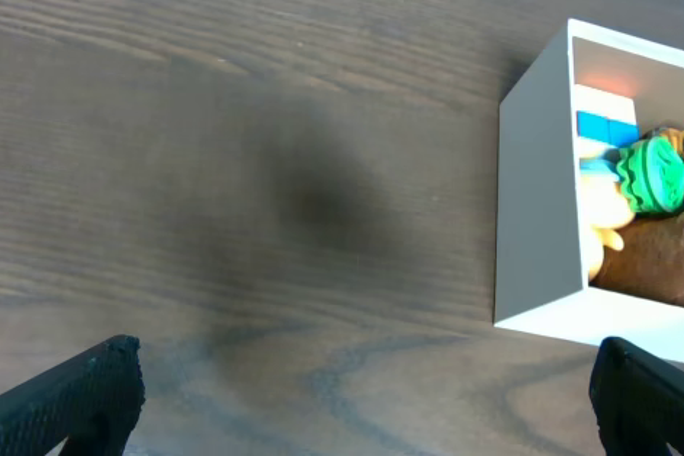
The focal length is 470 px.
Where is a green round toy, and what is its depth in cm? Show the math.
Position in the image: (655, 173)
Edge pixels: (654, 138), (654, 212)
Size in the image = 212 - 138 = 74 px
Actual size ≈ 4.9 cm
Distance from the camera = focal length * actual size / size in the image = 470 * 4.9 / 74 = 31.1 cm
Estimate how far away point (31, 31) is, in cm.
33.9
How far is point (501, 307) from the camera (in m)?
0.313
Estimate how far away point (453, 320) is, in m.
0.315
